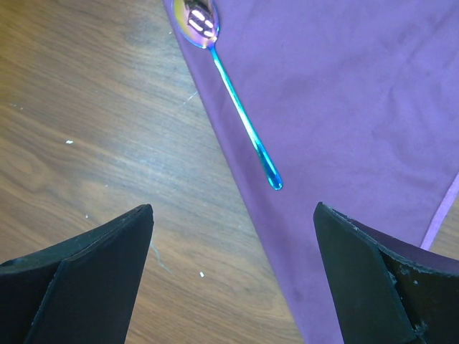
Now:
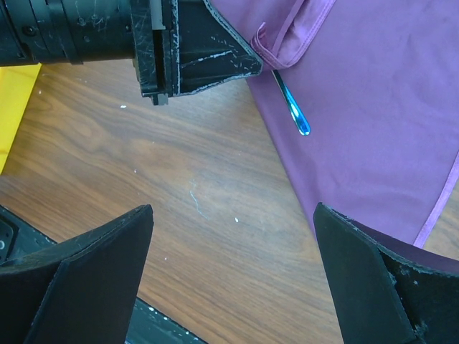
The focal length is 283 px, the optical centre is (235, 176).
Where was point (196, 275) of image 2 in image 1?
[159, 329]
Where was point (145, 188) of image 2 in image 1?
hidden
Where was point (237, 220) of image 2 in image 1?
[202, 274]
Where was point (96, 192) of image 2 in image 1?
[42, 237]
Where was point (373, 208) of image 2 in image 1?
hidden
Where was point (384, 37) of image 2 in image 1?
[364, 87]
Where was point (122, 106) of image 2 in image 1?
[68, 141]
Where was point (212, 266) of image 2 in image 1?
[176, 321]
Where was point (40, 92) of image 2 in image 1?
out of view
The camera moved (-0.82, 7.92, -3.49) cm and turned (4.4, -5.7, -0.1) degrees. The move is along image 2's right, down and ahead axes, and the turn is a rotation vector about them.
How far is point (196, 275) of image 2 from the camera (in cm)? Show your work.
In image 1: (159, 329)
Lens distortion: small
With the camera's turn undone = (159, 329) rotated by (-4.4, 5.7, 0.1) degrees = (185, 354)
Parallax in y = 354 - 275 = 79 px
Pixels from centre = 354 - 176 = 178 px
Depth = (focal length × move down - pixels from centre × move ahead) / parallax = (283 × 7.92 - 178 × (-3.49)) / 79 = (2241.36 - (-621.22)) / 79 = 2862.58 / 79 = 36.2 cm
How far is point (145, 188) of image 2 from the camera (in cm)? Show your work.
In image 1: hidden, so can't triangulate
Depth ≈ 37.2 cm
